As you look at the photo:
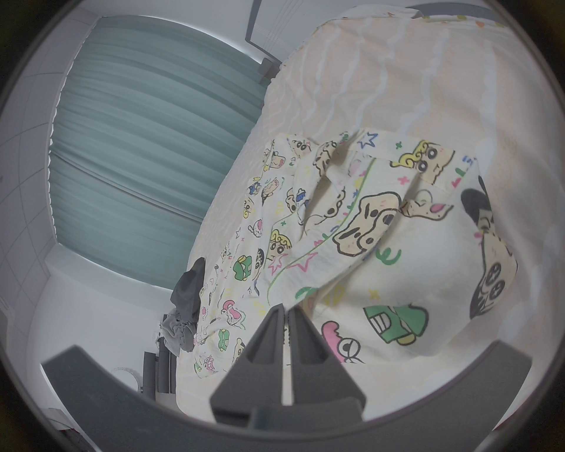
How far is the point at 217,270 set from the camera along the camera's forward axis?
414 millimetres

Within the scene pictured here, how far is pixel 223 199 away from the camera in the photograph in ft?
2.622

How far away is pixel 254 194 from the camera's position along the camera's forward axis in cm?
33.5

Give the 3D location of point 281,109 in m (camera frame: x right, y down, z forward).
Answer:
(-0.002, -0.374, 0.416)

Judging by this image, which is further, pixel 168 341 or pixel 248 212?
pixel 168 341

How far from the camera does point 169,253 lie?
180.2cm

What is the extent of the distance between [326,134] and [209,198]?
1.638m

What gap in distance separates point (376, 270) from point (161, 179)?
6.114 feet

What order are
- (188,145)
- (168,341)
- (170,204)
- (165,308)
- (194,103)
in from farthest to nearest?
(165,308) > (170,204) > (188,145) > (194,103) > (168,341)

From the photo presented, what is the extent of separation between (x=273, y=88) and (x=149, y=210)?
180.0cm

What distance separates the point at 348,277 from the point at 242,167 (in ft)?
2.325

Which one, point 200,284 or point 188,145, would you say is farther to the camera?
point 188,145

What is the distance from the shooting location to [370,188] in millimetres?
101

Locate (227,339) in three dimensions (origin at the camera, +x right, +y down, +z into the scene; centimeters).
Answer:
(-9.2, 18.8, 21.1)

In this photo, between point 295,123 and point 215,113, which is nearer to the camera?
point 295,123

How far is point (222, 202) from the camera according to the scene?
2.643 feet

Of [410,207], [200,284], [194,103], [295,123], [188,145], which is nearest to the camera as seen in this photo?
[410,207]

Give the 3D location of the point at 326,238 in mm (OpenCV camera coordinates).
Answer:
(34, 9, 112)

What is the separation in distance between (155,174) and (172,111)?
2.113 feet

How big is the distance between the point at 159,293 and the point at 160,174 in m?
1.941

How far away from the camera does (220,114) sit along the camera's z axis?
115.6 cm

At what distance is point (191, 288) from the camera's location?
51.6 cm

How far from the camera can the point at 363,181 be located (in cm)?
10.8
